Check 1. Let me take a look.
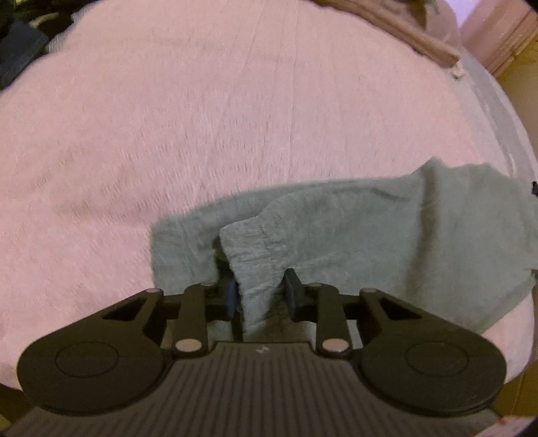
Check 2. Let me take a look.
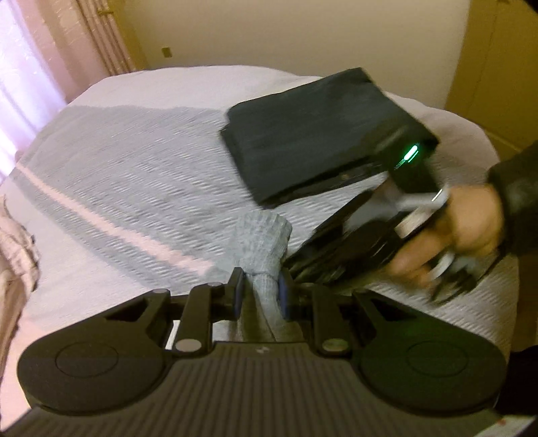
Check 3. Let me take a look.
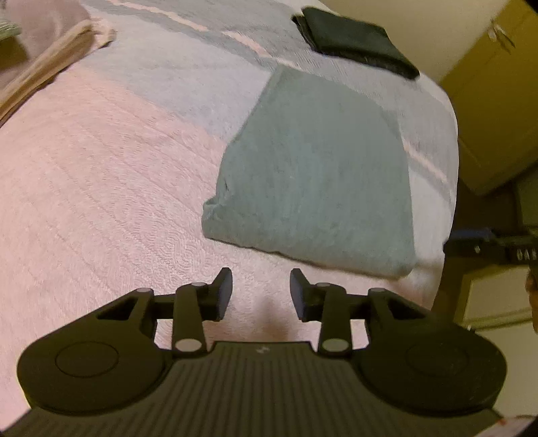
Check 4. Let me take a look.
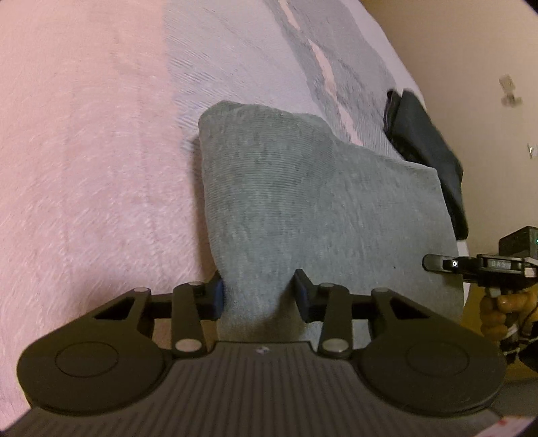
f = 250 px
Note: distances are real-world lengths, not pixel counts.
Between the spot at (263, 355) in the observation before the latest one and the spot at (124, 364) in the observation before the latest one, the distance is 39 millimeters.
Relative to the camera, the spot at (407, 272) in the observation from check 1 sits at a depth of 176 millimeters.
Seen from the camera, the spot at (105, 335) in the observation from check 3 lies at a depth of 60 millimeters.
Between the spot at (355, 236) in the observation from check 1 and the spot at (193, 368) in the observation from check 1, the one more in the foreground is the spot at (193, 368) in the observation from check 1.
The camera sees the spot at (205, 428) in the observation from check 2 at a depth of 37 millimeters.
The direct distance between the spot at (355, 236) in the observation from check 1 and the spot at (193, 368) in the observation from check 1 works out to 148 millimeters.
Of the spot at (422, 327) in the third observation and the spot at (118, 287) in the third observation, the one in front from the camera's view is the spot at (422, 327) in the third observation.
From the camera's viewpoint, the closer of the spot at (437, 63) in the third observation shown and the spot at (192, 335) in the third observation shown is the spot at (192, 335) in the third observation shown.
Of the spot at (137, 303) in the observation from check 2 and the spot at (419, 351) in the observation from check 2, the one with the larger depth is the spot at (137, 303) in the observation from check 2.
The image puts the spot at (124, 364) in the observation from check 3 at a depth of 51 millimeters.
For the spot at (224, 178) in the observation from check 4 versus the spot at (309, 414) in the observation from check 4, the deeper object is the spot at (224, 178) in the observation from check 4.
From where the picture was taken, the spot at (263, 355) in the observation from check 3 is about 62 millimeters away.
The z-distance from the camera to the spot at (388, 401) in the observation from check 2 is 42 millimeters.
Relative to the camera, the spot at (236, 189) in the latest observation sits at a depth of 147 millimeters.
